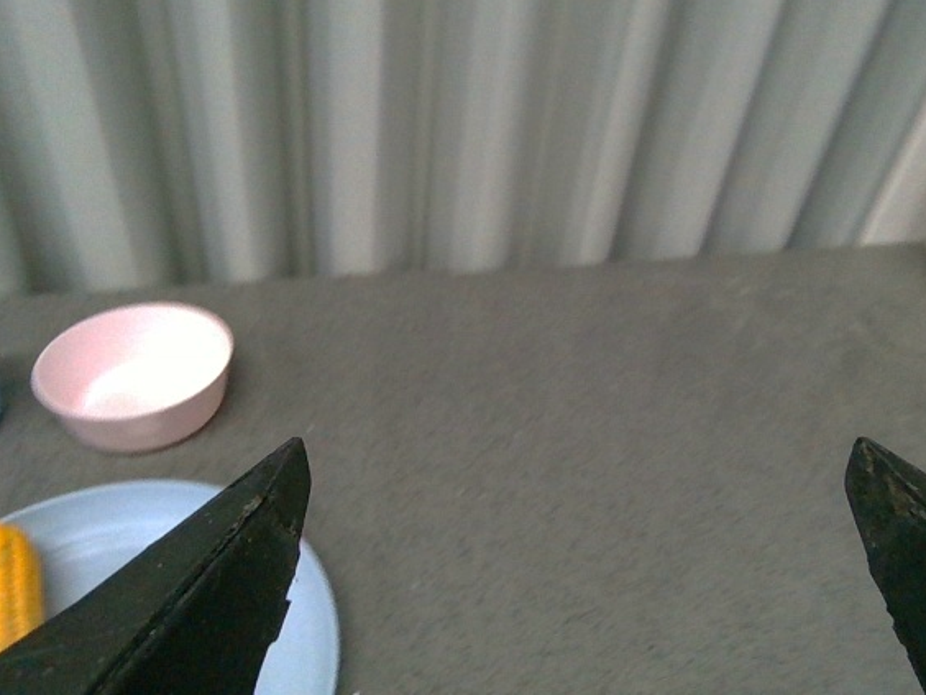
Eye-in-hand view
<question>Does the TCP fall short of the corn after 6 cm along its heading?</question>
<answer>yes</answer>
<question>What lateral correction lines the TCP up with the corn? Answer in a sentence.</question>
<answer>The left/right gap between the gripper fingers and the corn measures 24.9 cm left.</answer>
